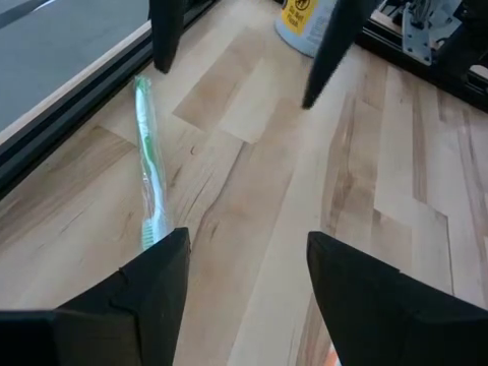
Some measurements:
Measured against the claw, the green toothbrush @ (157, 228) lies left.
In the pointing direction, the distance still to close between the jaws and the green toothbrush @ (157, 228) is 0.11 m.
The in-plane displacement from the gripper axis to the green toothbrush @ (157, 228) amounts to 0.05 m left and 0.05 m down.
